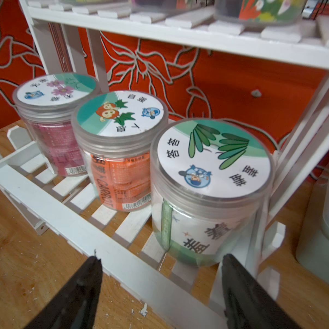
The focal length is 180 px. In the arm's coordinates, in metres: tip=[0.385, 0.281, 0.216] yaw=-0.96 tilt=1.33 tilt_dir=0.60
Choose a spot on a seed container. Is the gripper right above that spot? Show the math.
Seed container: at (210, 170)
Where the gripper would land: (159, 300)
Error right in the picture ≈ 0.030 m
Error up in the picture ≈ 0.044 m
Picture right, in the arm's axes = (cos(yaw), sin(yaw)) = (cos(-0.96), sin(-0.96)) = (0.574, -0.819)
Picture up, in the arm's axes = (-sin(yaw), cos(yaw)) = (0.819, 0.574)
Move = error right × picture right + error up × picture up = 0.030 × (0.574, -0.819) + 0.044 × (0.819, 0.574) = (0.053, 0.001) m
Target = tip + move = (0.385, 0.281) + (0.053, 0.001) = (0.438, 0.282) m
Distance to move = √(0.053² + 0.001²) = 0.053 m
Lined up (within 0.02 m)? 0.053 ≥ 0.02, so no
